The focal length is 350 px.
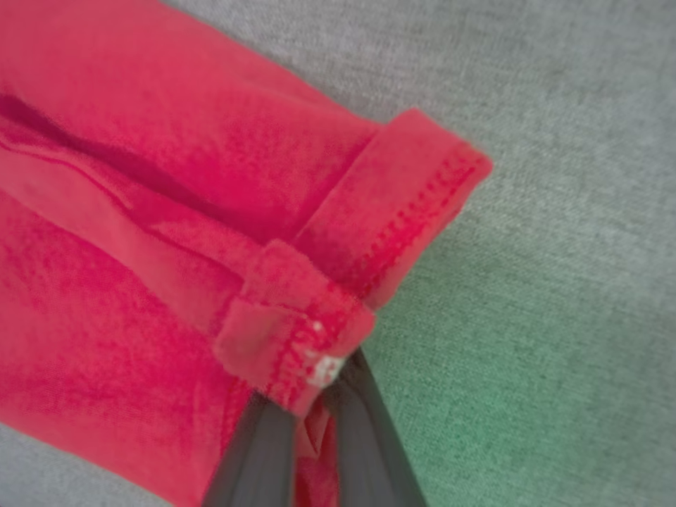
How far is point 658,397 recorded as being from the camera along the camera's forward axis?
9.2 centimetres

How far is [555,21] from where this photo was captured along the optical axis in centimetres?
8.4

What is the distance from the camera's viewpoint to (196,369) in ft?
0.319

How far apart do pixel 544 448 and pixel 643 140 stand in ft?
0.269

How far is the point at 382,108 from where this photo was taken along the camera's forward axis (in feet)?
0.286

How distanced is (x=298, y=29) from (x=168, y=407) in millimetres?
111

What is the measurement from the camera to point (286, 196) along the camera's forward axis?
8.6cm

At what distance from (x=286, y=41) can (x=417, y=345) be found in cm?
8.6

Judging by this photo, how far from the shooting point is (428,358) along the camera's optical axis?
94 mm

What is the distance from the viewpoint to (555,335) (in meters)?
0.091

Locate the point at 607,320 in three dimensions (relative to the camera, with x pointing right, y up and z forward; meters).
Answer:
(0.068, -0.017, 0.090)

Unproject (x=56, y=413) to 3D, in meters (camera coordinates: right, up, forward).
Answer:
(-0.091, -0.052, 0.103)

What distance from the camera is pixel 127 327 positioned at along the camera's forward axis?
97 millimetres

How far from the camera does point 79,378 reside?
0.101 meters

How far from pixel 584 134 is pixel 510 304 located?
4.5 centimetres

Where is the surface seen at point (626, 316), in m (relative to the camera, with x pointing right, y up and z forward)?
(0.072, -0.016, 0.090)

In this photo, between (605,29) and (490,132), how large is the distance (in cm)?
3.6
